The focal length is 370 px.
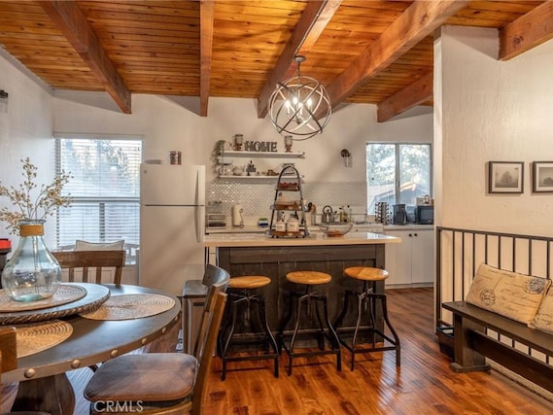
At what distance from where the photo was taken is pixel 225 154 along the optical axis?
5314 millimetres

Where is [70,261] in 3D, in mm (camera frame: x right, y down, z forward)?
(-1296, 342, 2307)

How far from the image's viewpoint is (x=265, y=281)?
2.73 metres

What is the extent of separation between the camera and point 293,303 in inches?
121

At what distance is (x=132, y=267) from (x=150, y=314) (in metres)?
3.51

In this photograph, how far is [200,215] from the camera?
445cm

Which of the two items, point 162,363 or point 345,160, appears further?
point 345,160

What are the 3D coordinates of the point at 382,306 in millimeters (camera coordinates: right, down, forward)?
(893, 836, 3135)

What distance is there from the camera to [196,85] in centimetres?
475

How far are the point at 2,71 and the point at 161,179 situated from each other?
1815 millimetres

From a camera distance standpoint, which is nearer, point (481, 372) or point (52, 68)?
point (481, 372)

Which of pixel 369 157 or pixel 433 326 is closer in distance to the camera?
pixel 433 326

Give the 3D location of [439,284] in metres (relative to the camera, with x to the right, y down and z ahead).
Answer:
(1.50, 0.70, 3.42)

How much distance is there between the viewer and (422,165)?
6.05 m

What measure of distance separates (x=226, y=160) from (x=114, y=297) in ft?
12.3

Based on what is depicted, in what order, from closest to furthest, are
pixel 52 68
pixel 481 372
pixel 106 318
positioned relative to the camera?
pixel 106 318
pixel 481 372
pixel 52 68

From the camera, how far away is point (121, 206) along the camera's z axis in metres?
5.05

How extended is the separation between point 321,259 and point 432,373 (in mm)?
1153

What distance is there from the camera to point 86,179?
16.3ft

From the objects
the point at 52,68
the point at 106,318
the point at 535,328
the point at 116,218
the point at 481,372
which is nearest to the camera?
the point at 106,318

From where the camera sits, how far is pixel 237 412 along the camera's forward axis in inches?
85.2

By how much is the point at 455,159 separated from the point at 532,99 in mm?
1074

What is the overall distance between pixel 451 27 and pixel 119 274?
350cm
